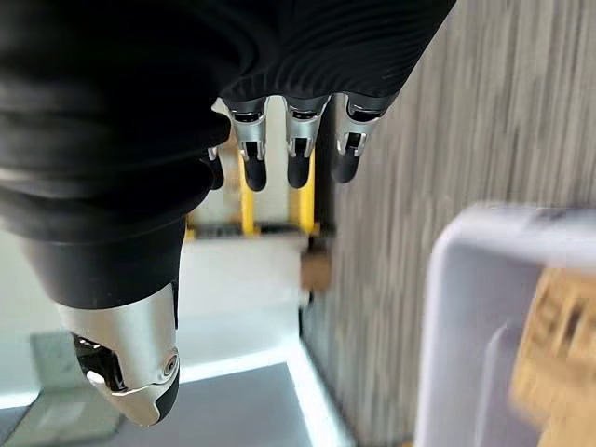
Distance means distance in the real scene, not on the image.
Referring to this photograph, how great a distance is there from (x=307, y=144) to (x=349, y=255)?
3.576 ft

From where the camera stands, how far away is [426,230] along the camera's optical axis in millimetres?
783

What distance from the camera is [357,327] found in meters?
1.203

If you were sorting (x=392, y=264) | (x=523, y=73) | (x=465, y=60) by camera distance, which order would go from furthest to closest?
(x=392, y=264), (x=465, y=60), (x=523, y=73)

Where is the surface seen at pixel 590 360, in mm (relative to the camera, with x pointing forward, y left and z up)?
(210, -223, -90)

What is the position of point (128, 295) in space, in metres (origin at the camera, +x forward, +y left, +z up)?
(0.064, 0.034, -0.013)

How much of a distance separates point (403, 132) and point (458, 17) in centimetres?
27.6

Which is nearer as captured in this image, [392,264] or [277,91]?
[277,91]

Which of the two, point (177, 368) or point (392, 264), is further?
point (392, 264)

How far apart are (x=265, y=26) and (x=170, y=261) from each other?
5.3 centimetres

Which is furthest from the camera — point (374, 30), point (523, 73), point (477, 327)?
point (523, 73)

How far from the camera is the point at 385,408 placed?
1.029 metres

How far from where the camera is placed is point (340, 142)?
152 mm

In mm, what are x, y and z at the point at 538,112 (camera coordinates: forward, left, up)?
(486, -423, 208)

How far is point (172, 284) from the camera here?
2.87 inches

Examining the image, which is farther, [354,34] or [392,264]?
[392,264]

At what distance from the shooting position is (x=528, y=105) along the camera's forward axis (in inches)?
19.76

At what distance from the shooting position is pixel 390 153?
897mm

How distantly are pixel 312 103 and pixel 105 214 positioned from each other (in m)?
0.106

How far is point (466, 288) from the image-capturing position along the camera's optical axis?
0.306 meters

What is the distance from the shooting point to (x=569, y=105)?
0.441 meters

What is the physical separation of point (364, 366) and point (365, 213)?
59.9 cm

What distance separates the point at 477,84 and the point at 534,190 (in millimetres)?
248
